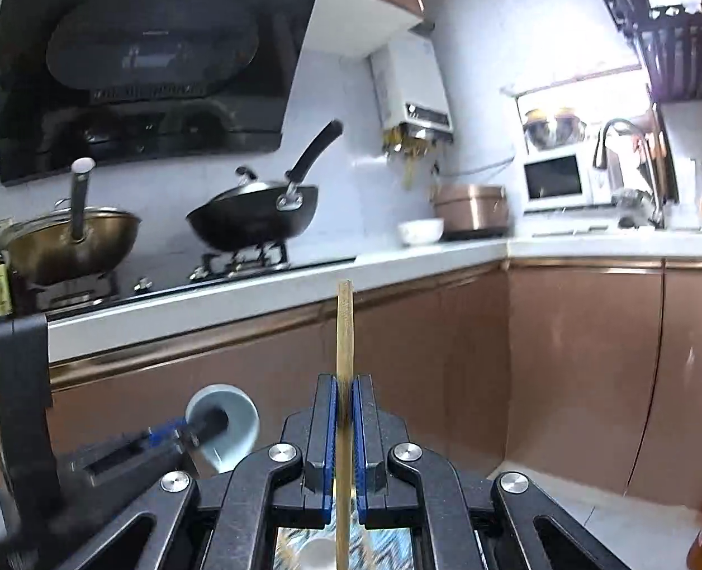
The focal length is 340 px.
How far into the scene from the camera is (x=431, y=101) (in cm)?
135.3

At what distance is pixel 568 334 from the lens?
0.771 meters

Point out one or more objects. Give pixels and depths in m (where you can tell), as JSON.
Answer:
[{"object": "white bowl", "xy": [420, 232], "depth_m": 1.239}, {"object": "thin bamboo chopstick", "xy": [345, 341]}, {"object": "white counter", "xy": [280, 285], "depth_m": 0.493}, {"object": "microwave", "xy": [557, 181], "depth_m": 1.171}, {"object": "brass wok", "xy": [74, 246], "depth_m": 0.454}, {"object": "rice cooker", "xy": [470, 212], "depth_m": 1.264}]

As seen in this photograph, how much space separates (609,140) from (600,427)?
99.1 centimetres

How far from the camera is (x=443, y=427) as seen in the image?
0.752 m

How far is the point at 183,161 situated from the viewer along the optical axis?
0.916 m

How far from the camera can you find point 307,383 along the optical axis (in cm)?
53.1

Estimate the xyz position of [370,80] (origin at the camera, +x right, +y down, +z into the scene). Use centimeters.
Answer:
(8.9, -90.8, 133.9)

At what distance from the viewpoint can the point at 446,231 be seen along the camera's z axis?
4.334ft

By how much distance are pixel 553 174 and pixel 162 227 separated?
56.35 inches

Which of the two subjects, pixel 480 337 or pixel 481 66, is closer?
pixel 480 337

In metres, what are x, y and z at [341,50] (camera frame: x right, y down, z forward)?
(-0.032, -0.972, 1.185)

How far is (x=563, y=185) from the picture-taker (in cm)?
115.2

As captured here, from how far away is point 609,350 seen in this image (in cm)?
67.5

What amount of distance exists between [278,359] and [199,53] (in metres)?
0.761

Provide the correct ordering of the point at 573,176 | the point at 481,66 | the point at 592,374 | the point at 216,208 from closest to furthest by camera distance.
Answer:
1. the point at 216,208
2. the point at 592,374
3. the point at 573,176
4. the point at 481,66

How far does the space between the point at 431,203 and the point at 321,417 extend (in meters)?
1.557
